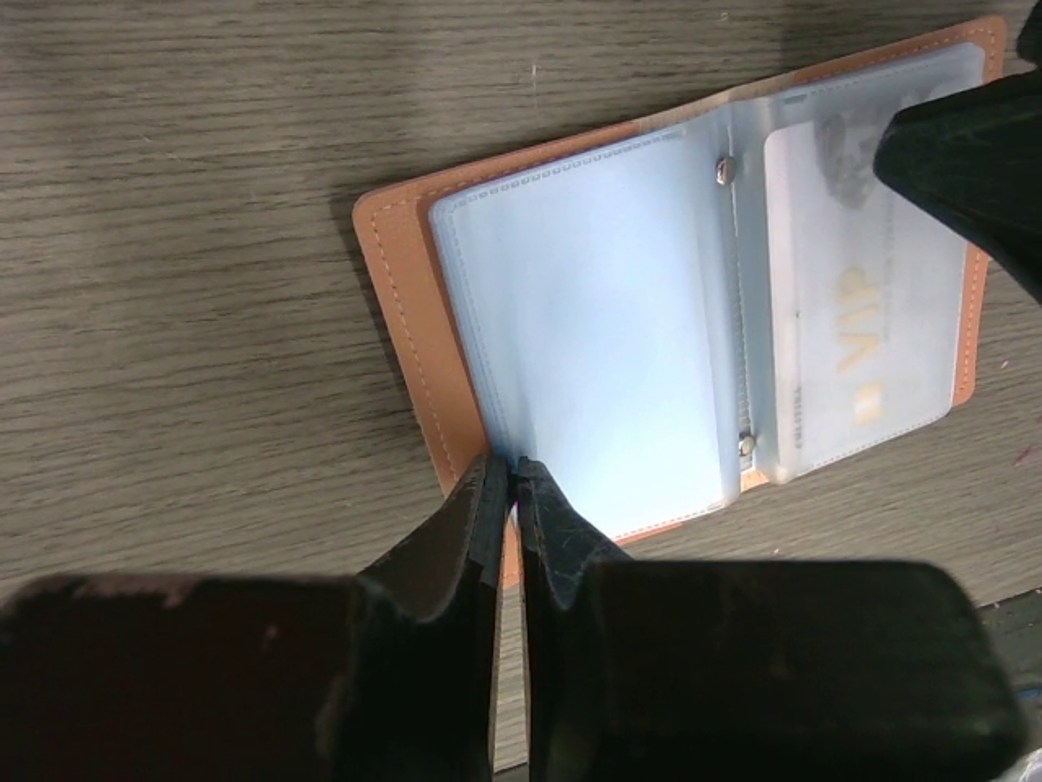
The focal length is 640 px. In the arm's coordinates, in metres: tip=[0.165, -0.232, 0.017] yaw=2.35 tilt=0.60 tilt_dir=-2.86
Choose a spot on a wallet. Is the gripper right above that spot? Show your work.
Wallet: pixel (686, 308)
Going straight down, the gripper lands at: (500, 460)
Offset right in the image ≈ 0.041 m
Offset up in the image ≈ 0.036 m
Image right, in the arm's axes = (cos(yaw), sin(yaw)) = (cos(2.35), sin(2.35)) = (-0.703, 0.711)
Image up, in the arm's axes = (-sin(yaw), cos(yaw)) = (-0.711, -0.703)
Move = offset right * image right + offset up * image up = 0.041 * (-0.703, 0.711) + 0.036 * (-0.711, -0.703) = (-0.054, 0.004) m
Goal = tip + move = (0.165, -0.232) + (-0.054, 0.004) = (0.111, -0.228) m
Length of the move = sqrt((-0.054)^2 + 0.004^2) = 0.054 m
Lined up (within 0.02 m)? 0.054 >= 0.02, so no
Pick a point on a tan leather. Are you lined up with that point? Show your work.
Tan leather: pixel (393, 227)
Going straight down, the gripper lands at: (500, 460)
Offset right in the image ≈ -0.024 m
Offset up in the image ≈ 0.056 m
Image right, in the arm's axes = (cos(yaw), sin(yaw)) = (cos(2.35), sin(2.35)) = (-0.703, 0.711)
Image up, in the arm's axes = (-sin(yaw), cos(yaw)) = (-0.711, -0.703)
Move = offset right * image right + offset up * image up = -0.024 * (-0.703, 0.711) + 0.056 * (-0.711, -0.703) = (-0.023, -0.056) m
Goal = tip + move = (0.165, -0.232) + (-0.023, -0.056) = (0.142, -0.288) m
Length of the move = sqrt((-0.023)^2 + (-0.056)^2) = 0.061 m
Lined up (within 0.02 m)? 0.061 >= 0.02, so no
